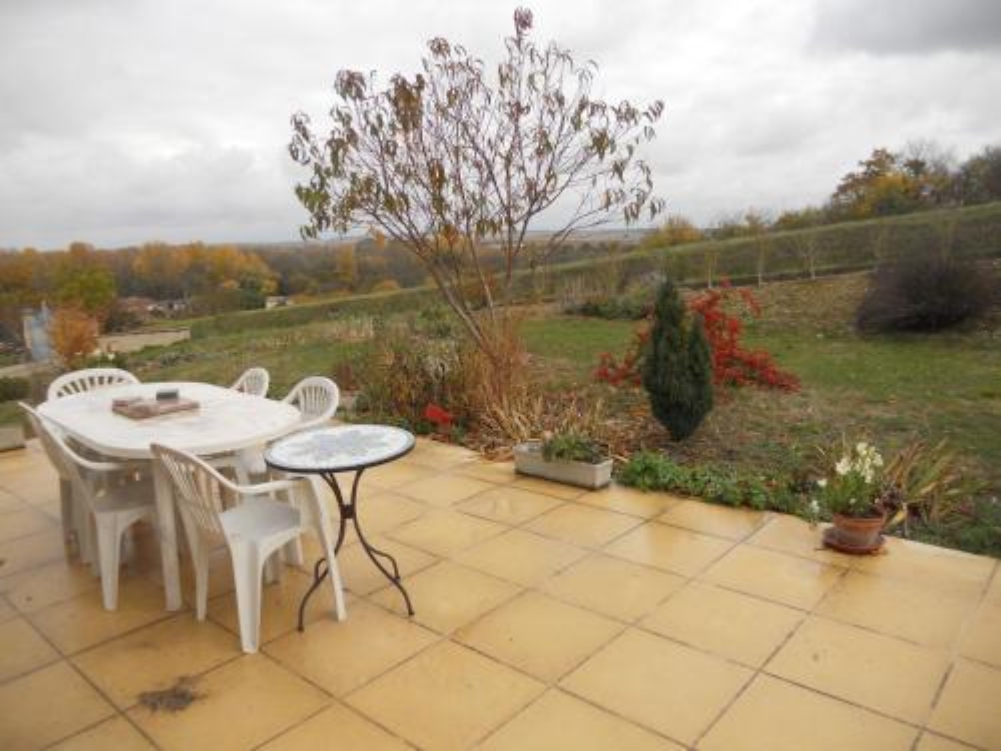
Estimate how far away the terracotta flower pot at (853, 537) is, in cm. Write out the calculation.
Endpoints: (823, 534), (885, 537)
Actual size ≈ 28.3 cm
Apparent size = √((885 - 823)² + (537 - 534)²) = 62 px
Focal length ≈ 640 px
Depth = focal length × actual size / apparent size = 640 × 28.3 / 62 = 292.1 cm
